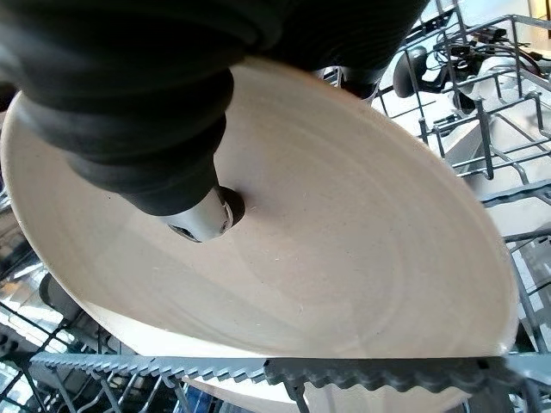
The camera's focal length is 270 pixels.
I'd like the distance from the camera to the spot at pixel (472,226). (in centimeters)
Approximately 8.2cm.
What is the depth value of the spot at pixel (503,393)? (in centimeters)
The spot at pixel (503,393) sits about 10.6cm away.
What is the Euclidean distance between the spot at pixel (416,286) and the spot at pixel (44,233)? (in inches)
About 7.6in.
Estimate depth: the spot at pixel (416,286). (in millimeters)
Maybe 113mm.
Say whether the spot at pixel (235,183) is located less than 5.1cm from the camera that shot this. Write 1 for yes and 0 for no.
0
